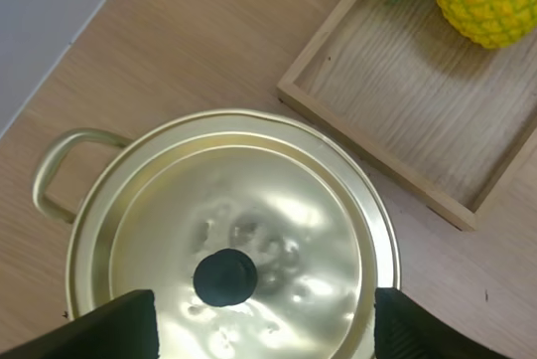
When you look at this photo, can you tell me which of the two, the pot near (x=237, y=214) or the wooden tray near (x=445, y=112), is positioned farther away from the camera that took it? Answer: The farther one is the wooden tray.
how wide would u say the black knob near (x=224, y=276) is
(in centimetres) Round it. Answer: About 3 centimetres across.
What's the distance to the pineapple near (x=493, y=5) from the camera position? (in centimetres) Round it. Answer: Maybe 22 centimetres.
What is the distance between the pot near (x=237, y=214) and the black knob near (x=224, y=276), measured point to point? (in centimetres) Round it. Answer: Approximately 4 centimetres.
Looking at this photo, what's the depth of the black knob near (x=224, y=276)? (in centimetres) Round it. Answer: That's 17 centimetres.
